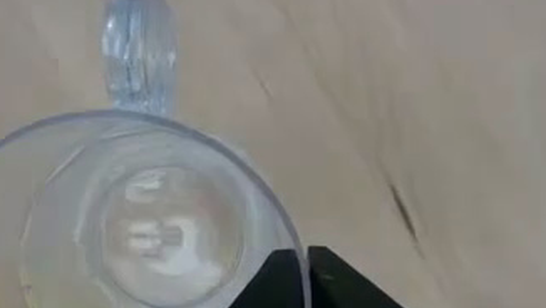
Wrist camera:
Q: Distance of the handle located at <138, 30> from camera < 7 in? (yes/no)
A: No.
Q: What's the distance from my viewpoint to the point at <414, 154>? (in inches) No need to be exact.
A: Around 9 in.
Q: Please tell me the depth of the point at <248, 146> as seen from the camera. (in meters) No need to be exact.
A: Around 0.24 m.
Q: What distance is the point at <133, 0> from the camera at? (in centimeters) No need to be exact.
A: Around 24 cm.
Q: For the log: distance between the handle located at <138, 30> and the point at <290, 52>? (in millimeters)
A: Around 68 mm.
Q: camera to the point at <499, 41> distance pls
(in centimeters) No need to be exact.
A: Around 22 cm.
